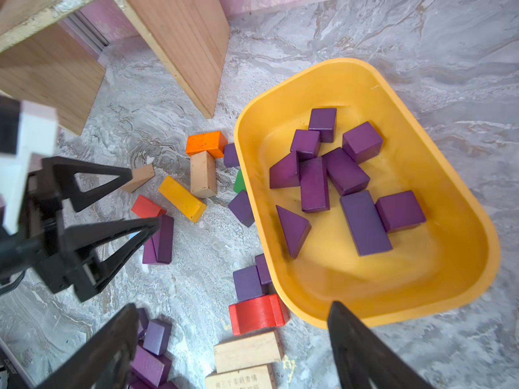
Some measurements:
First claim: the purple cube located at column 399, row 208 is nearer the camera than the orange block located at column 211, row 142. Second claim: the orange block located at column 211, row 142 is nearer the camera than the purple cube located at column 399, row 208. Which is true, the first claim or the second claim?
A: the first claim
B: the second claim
A: the first claim
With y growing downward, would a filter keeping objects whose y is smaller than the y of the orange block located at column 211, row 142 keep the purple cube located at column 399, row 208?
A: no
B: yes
A: no
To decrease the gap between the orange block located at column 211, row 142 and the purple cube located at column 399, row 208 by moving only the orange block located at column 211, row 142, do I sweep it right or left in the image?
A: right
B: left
A: right
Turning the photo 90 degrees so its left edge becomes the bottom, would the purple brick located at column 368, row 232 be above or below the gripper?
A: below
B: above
B: above
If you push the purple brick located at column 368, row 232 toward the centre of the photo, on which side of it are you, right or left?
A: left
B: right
B: right
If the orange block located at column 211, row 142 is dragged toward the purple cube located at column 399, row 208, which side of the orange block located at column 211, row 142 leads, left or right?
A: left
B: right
B: right
